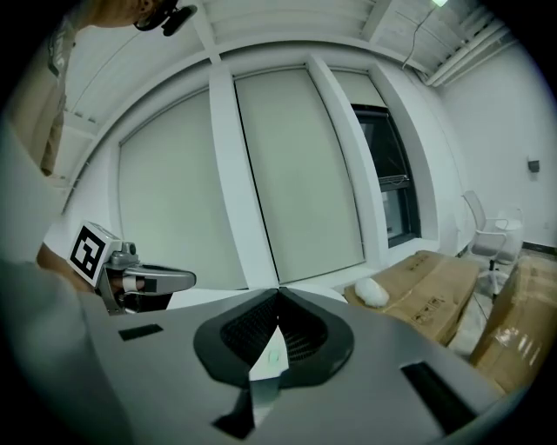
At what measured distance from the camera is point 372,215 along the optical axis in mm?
849

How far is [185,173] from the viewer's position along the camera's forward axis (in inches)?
38.95

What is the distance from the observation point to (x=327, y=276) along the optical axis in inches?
39.85

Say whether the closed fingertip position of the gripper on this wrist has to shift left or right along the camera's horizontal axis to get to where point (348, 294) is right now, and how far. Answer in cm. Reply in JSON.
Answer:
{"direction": "right", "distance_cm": 37.5}

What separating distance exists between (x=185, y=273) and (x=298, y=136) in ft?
3.792

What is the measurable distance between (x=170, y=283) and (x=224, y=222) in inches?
36.46

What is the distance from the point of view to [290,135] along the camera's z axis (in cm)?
96.4

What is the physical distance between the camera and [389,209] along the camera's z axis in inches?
46.67

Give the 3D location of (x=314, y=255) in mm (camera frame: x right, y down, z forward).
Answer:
(289, 277, 1037)

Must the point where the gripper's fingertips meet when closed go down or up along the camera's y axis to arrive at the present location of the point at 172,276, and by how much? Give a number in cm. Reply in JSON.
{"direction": "down", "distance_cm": 2.5}

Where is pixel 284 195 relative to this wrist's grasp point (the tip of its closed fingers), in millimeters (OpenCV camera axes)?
(45, -264, 898)

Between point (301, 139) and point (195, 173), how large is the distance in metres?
0.945

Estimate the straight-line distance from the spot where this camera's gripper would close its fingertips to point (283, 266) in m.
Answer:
0.994

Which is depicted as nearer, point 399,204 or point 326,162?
point 326,162

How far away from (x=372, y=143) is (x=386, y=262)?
1.097 m

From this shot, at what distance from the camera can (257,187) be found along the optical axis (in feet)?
3.293

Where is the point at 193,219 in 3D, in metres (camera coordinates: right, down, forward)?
(-0.740, -0.024, 1.020)

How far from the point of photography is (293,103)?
3.069ft

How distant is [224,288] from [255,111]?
160.7 cm

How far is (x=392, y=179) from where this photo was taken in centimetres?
102.9

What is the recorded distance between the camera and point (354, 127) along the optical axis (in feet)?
2.527

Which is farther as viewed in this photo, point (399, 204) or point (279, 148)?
point (399, 204)

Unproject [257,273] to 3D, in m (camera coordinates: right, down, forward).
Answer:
(-0.157, 0.364, 0.892)

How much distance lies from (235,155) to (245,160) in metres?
0.082

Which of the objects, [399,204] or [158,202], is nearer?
[158,202]
